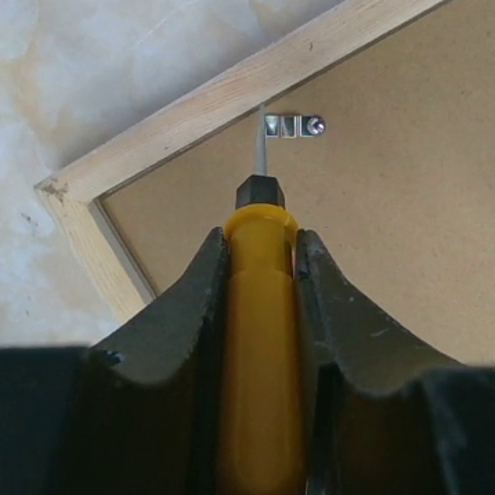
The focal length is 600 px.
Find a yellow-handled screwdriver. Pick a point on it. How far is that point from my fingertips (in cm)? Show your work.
Where the fingertips would meet: pixel (267, 246), depth: about 14.9 cm
Yellow-handled screwdriver: pixel (263, 432), depth: about 9.0 cm
Ahead = object depth - fingertip depth = 9.0 - 14.9 = -5.9 cm
Right of the fingertips: about -0.1 cm
Down from the fingertips: about 2.1 cm
Total distance = sqrt(ahead^2 + right^2 + down^2) = sqrt((-5.9)^2 + (-0.1)^2 + 2.1^2) = 6.3 cm
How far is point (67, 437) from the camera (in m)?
0.040
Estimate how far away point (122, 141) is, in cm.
21.3
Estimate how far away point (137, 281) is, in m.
0.229
